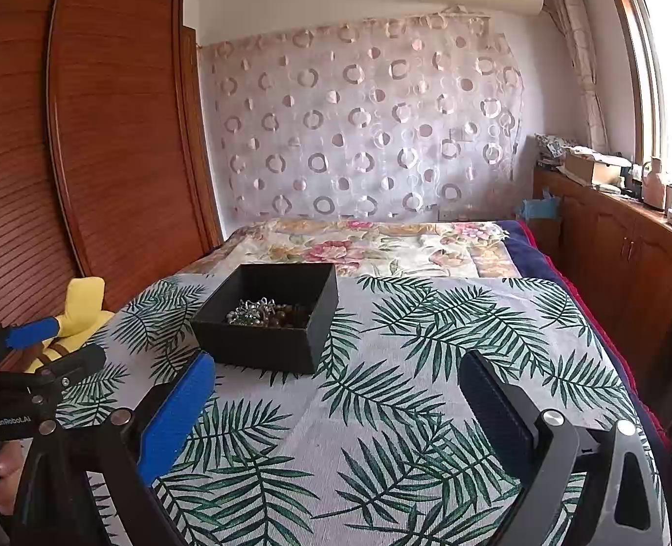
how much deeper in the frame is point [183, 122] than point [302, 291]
Approx. 0.78 m.

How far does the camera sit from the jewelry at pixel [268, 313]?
Approx. 0.34 m.

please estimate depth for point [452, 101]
Approx. 1.69 m.

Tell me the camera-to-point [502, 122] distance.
Approx. 1.66 m.

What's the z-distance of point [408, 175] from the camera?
Approx. 2.00 m.

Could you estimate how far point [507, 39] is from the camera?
Approx. 1.37 m.

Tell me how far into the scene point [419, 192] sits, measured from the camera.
Approx. 2.04 m.

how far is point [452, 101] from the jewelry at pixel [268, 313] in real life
Approx. 2.00 m.

